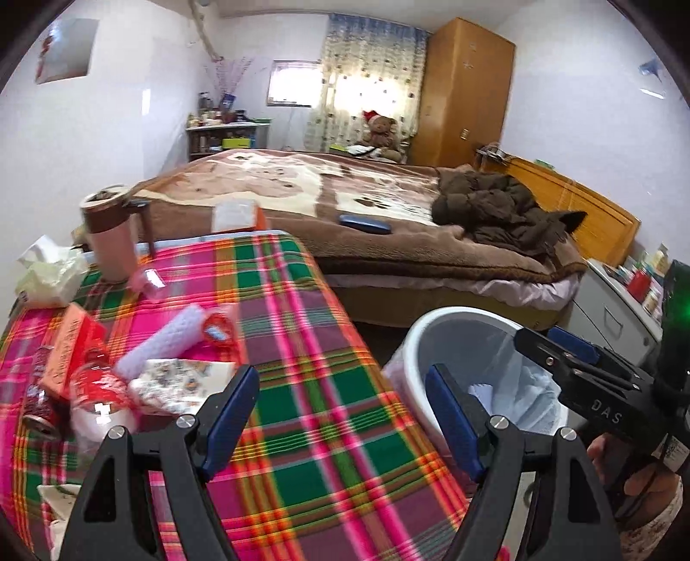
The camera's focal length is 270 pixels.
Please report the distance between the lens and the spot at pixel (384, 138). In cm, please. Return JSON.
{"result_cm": 217.6}

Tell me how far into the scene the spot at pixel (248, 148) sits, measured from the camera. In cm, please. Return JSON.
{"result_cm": 194.0}

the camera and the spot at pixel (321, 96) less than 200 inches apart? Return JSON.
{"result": true}

